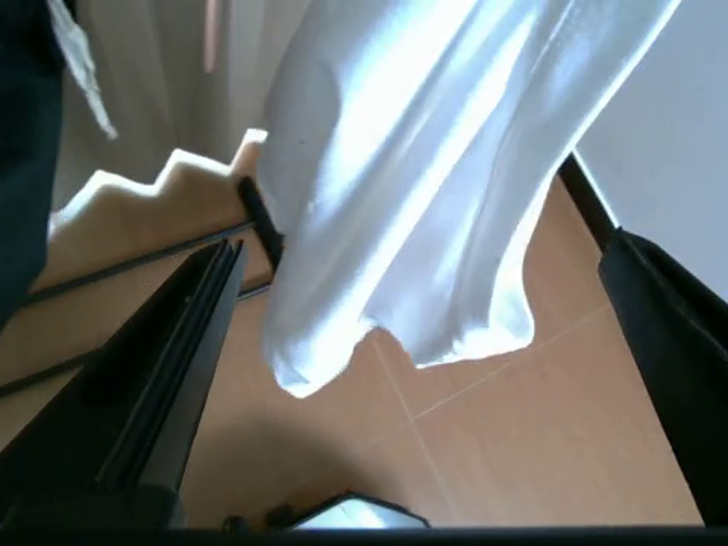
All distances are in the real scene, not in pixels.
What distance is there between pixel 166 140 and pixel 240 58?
0.313 metres

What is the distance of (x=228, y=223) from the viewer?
1302 mm

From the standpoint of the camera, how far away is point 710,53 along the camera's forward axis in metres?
1.086

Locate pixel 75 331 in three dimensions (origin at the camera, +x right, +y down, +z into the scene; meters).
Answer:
(-0.644, 0.130, 1.135)

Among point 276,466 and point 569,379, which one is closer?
point 276,466

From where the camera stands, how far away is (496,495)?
1.220m

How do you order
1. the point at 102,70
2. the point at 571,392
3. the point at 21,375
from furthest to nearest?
1. the point at 571,392
2. the point at 21,375
3. the point at 102,70

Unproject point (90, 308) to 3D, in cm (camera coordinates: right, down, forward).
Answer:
(-62.3, 8.1, 115.7)

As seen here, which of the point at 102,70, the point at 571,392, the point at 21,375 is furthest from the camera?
the point at 571,392

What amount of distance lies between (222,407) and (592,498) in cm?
97.7

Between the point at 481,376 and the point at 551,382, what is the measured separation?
213 mm

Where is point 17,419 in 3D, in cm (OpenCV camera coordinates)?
(-71.3, 30.2, 104.9)

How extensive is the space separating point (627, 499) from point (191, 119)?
1.472m

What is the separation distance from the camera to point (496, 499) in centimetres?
121.7

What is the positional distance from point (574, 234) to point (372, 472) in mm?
979

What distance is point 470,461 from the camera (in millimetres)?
1234

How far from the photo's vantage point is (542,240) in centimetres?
153.3

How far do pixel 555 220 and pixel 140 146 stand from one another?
47.62 inches

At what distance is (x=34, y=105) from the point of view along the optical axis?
0.418 metres

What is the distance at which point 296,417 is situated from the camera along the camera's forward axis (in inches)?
46.30

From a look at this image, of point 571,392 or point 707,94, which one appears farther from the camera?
point 571,392

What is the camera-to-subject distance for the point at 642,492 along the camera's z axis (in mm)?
1312
